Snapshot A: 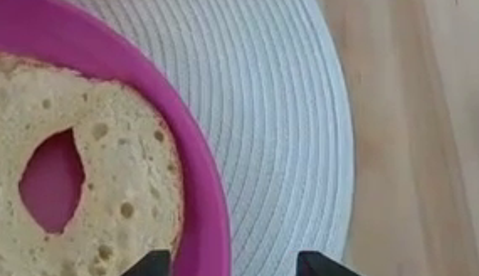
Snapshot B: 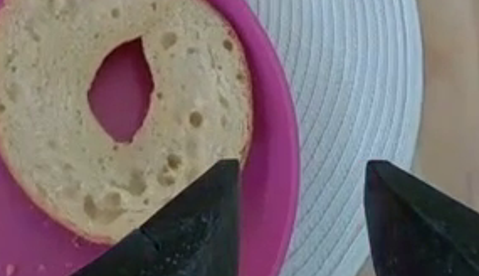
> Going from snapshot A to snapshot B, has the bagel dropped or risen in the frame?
risen
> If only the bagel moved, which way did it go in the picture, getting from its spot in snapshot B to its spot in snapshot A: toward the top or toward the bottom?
toward the bottom
